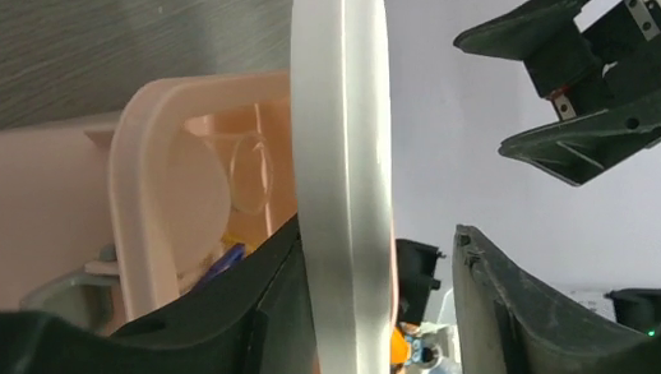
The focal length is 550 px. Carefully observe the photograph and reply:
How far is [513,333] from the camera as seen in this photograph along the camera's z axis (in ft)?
0.23

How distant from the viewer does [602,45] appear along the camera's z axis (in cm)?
36.5

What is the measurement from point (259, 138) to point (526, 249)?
625mm

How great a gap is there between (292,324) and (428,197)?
2.715ft

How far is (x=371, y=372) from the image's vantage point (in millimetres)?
124

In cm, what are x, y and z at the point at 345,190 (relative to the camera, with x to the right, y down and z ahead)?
(0.3, 0.1, 10.5)

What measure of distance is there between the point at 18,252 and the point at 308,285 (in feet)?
0.60

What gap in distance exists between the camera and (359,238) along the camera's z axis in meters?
0.11

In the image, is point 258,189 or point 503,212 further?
point 503,212

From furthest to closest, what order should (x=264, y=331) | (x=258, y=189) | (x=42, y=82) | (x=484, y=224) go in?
(x=484, y=224), (x=258, y=189), (x=42, y=82), (x=264, y=331)

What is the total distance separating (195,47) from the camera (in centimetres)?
44.2

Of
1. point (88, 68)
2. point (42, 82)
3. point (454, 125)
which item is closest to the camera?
point (42, 82)

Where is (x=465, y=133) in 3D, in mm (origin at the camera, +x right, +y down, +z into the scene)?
(209, -83, 833)

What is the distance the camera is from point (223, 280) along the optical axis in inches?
3.92

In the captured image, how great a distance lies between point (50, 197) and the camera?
0.24 meters

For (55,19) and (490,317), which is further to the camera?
(55,19)

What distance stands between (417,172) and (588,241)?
0.985 ft

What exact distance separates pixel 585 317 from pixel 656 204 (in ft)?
2.80

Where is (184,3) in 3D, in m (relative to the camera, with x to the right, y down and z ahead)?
(-0.109, -0.139, 0.426)

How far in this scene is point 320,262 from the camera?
111mm

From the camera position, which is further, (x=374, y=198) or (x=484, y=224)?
(x=484, y=224)

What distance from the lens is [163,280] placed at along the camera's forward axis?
0.18 metres

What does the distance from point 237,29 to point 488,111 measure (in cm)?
44.0
